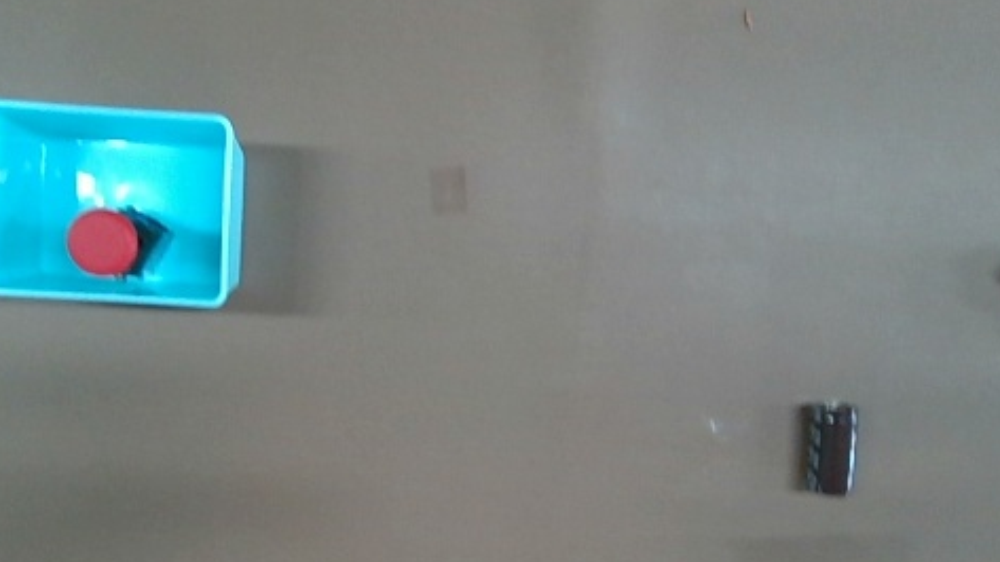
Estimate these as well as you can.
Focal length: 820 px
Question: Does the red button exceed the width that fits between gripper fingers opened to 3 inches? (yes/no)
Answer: No.

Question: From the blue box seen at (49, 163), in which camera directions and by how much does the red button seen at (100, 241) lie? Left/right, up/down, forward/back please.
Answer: Right by 2.5 inches / down by 2.3 inches / back by 2.7 inches.

